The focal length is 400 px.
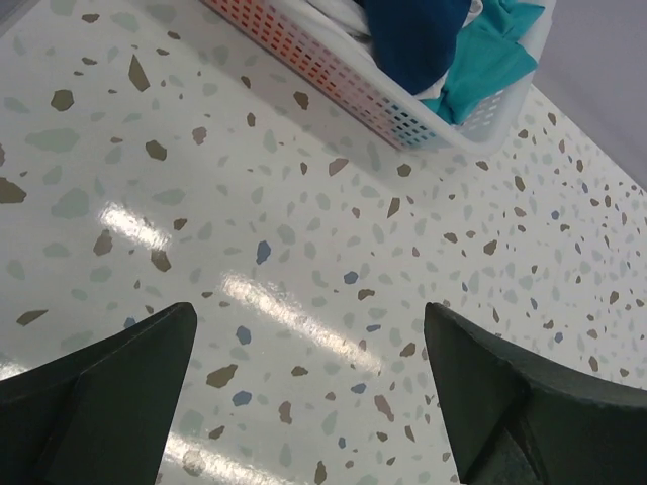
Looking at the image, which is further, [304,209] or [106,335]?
[304,209]

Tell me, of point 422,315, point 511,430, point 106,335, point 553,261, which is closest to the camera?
point 511,430

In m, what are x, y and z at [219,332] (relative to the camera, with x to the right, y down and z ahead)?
(-0.091, 0.072, 0.326)

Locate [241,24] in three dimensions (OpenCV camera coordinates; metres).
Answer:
(-0.082, -0.203, 0.358)

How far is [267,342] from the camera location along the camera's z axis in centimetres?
34.0

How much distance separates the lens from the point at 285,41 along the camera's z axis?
344 millimetres

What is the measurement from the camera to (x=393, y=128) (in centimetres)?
38.2

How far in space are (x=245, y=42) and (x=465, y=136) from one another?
226mm

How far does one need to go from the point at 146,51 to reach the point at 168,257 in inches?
7.08

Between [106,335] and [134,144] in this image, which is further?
[134,144]

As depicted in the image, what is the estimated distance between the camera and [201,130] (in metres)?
0.344

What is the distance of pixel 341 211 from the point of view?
388 mm

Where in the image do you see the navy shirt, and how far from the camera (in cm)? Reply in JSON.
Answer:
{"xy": [416, 40], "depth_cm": 29.9}

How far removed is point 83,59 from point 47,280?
179 millimetres

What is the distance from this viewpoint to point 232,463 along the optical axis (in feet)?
1.031

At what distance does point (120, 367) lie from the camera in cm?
9.4

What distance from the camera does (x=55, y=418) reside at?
71mm

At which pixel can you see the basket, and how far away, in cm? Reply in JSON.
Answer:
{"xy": [334, 71], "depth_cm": 34.5}

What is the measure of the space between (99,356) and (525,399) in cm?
9.3
